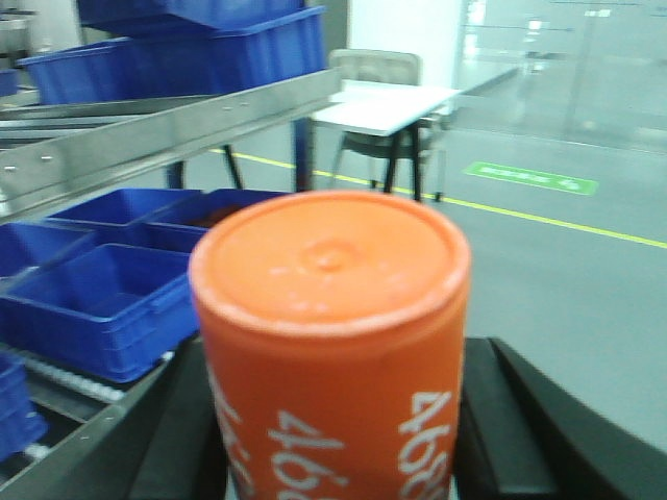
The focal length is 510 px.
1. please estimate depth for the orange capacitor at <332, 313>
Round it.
About 7cm
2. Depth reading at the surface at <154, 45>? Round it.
About 121cm
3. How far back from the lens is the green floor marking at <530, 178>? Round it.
About 421cm
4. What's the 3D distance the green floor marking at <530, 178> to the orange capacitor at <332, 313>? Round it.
About 446cm
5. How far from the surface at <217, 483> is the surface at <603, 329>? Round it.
About 266cm
